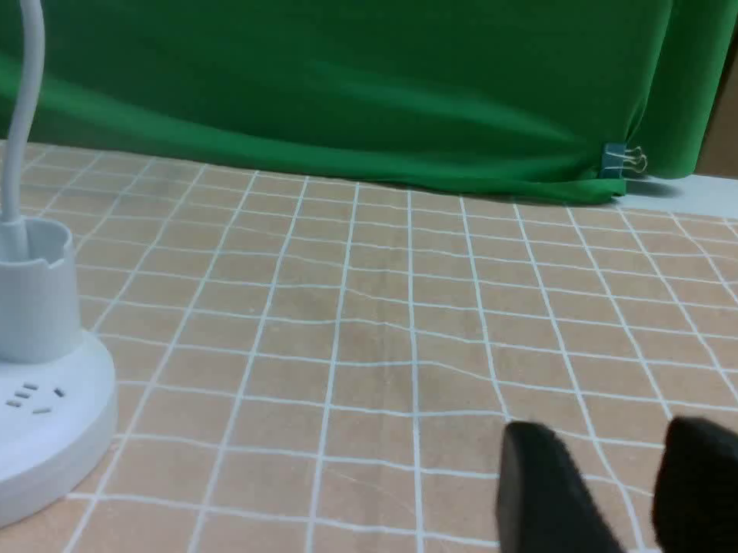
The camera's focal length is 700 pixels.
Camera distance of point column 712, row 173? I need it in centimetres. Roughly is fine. 74 centimetres
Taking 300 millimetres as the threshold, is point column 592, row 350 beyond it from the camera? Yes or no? Yes
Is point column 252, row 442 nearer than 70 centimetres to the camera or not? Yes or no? Yes
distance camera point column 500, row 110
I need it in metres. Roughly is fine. 0.62 metres
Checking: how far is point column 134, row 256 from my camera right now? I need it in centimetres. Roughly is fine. 48 centimetres
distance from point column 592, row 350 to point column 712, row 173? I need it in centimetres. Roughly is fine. 39 centimetres
